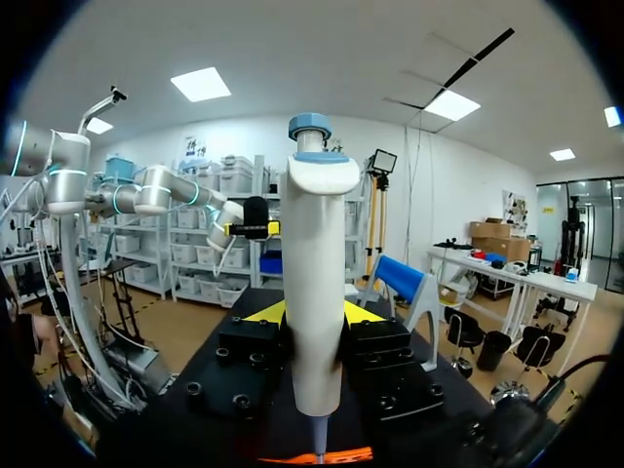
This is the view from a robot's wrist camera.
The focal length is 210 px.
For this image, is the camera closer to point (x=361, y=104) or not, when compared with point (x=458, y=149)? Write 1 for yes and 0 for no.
1
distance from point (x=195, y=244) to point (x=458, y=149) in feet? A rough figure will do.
15 ft
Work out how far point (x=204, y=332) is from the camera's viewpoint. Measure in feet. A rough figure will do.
5 ft
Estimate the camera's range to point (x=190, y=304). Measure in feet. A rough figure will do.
7 ft
